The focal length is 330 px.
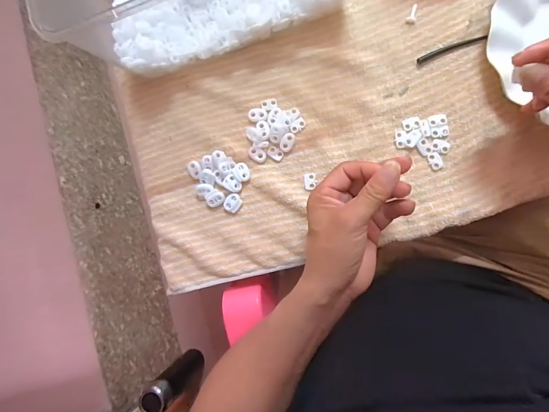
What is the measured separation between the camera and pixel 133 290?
919 millimetres

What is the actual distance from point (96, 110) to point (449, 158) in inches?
40.32

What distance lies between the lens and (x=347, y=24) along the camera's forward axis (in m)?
0.374

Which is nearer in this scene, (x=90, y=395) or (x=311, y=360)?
(x=311, y=360)

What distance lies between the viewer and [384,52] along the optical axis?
36.6cm

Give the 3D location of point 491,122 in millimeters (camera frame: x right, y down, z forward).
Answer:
(228, -88, 342)

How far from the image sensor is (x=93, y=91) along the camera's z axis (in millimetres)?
1019

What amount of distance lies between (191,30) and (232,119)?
11.6 cm

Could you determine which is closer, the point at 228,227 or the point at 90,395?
the point at 228,227

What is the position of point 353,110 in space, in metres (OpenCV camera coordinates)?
(0.089, -0.108, 0.366)

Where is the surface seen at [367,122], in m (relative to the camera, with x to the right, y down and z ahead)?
(0.104, -0.094, 0.364)

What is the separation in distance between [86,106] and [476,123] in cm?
103.5

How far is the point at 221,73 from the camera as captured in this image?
1.301 feet

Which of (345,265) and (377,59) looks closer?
(345,265)

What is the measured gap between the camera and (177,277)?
15.16 inches

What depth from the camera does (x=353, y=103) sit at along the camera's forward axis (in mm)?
367

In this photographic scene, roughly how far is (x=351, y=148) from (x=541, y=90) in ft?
0.550

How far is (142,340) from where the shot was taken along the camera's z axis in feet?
2.953

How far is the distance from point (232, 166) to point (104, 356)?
0.826 m

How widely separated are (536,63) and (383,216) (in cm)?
17.0

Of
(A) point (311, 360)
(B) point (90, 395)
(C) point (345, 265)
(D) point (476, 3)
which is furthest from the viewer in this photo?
(B) point (90, 395)

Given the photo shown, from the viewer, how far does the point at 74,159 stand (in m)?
1.004

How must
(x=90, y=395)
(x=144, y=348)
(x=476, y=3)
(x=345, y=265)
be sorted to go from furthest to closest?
(x=90, y=395), (x=144, y=348), (x=476, y=3), (x=345, y=265)
